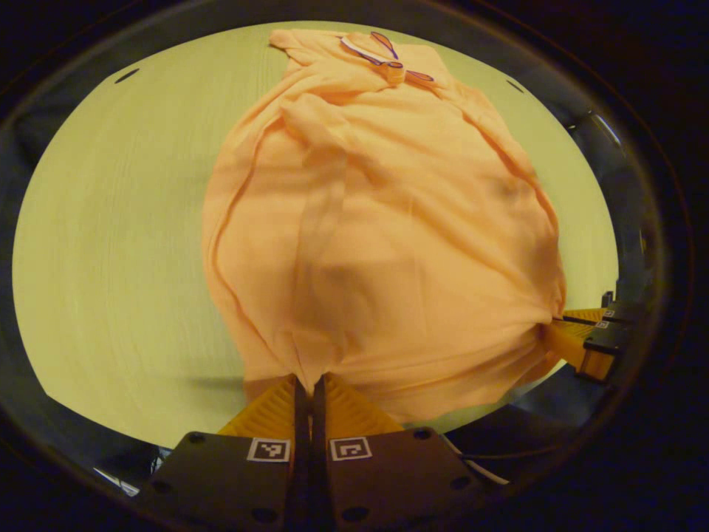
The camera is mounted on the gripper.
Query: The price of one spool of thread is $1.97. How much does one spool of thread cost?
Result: One spool of thread costs $1.97.
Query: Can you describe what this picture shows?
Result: A wide-angle view shows a piece of orange cloth spread on a pale yellow-green surface, with one gripper at the bottom and another at the right both at its edges.
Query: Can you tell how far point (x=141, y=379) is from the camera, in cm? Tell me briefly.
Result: Point (x=141, y=379) lies at roughly 11 cm from the camera.
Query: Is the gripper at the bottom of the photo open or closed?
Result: It is closed, or nearly so.
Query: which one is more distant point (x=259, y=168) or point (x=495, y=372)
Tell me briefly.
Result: Of the two, point (x=259, y=168) and point (x=495, y=372), the farther is point (x=495, y=372).
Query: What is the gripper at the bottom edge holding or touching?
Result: Orange fabric
